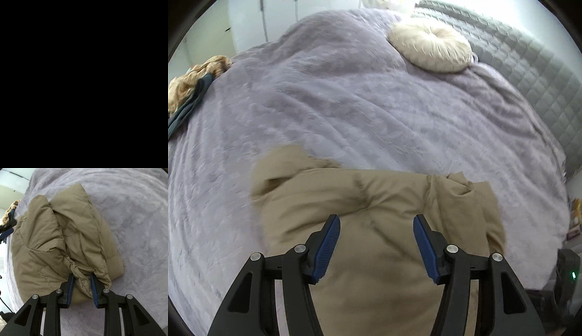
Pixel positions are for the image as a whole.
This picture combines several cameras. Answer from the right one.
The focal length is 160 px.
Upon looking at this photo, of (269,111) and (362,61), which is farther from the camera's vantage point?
(362,61)

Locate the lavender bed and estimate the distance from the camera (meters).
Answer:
(375, 103), 0.384 meters

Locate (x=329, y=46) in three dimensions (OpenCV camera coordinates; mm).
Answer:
(-163, -455, 401)

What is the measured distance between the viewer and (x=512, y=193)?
30.4 cm

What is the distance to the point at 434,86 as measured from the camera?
48.0 centimetres

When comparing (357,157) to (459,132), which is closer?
(357,157)

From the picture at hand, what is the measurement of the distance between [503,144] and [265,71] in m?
0.87

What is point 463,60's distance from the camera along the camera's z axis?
1.461 feet

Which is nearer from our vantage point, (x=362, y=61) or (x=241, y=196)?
(x=241, y=196)

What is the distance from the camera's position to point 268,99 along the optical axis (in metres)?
0.33

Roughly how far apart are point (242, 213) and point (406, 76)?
61.1 centimetres

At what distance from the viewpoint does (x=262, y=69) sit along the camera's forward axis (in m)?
0.39

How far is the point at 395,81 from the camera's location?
448 mm

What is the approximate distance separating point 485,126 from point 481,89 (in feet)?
0.63

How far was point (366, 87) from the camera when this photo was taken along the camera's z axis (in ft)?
1.37

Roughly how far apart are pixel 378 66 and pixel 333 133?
33.7 cm

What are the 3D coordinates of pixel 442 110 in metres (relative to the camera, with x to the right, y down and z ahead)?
(0.194, -0.192, 0.409)

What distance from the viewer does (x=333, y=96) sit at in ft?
1.18
